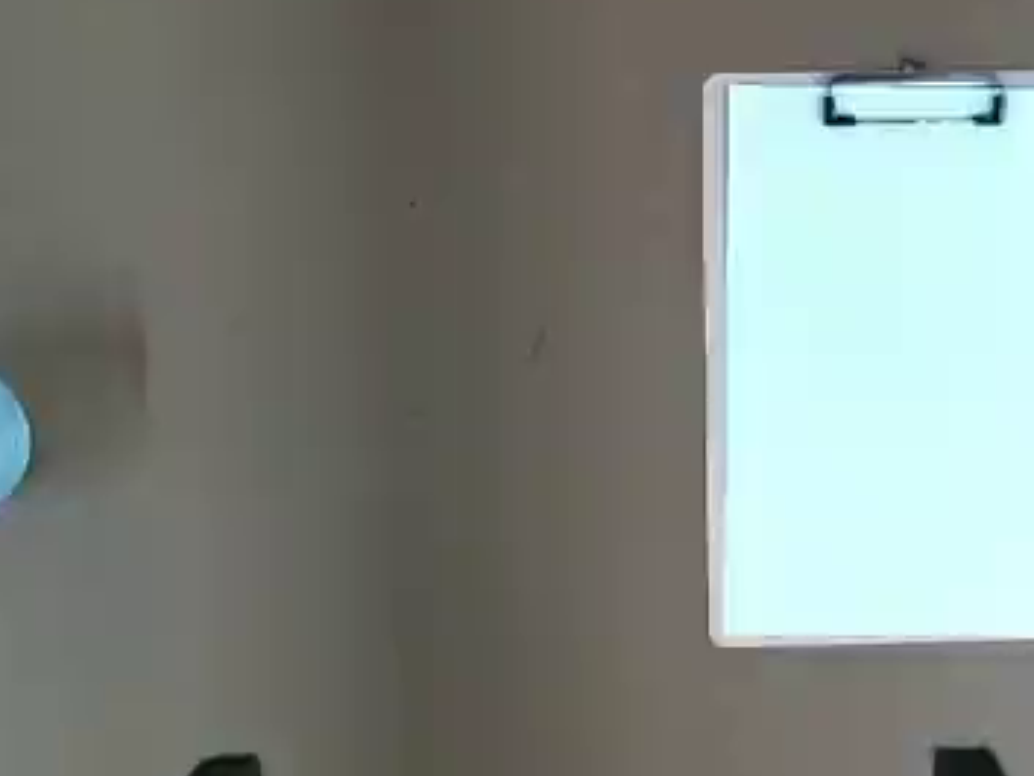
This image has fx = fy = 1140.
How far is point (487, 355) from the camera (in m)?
0.60
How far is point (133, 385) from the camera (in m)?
0.60
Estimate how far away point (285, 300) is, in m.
0.60
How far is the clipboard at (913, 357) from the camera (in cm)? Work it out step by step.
Actual size: about 30.7 cm
Edge pixels: (913, 74), (913, 642)
Size in pixels = 642 - 74 = 568 px
Depth = focal length * actual size / size in pixels = 1140 * 30.7 / 568 = 61.6 cm
